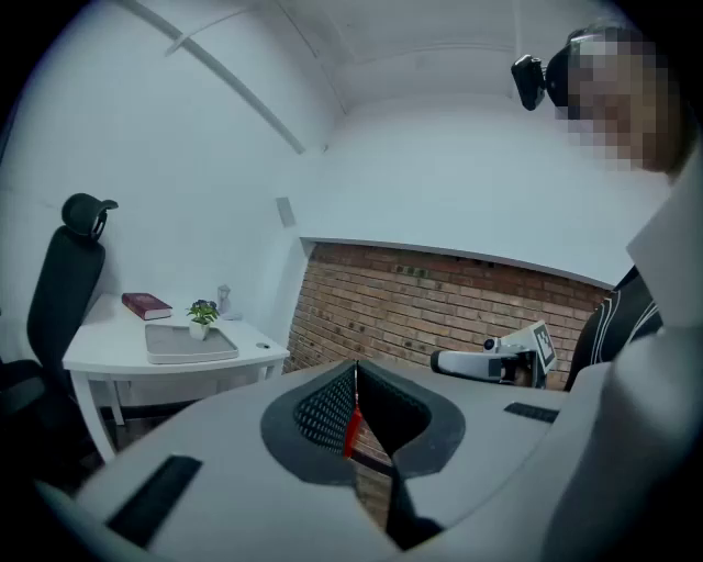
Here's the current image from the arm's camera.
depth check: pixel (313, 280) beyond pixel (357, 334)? Yes
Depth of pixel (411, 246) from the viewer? Around 83.3 cm
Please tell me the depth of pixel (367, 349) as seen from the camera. Around 92.0 cm
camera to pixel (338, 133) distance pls Around 129.5 cm
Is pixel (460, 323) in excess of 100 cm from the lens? No
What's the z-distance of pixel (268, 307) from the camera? Around 106.1 cm
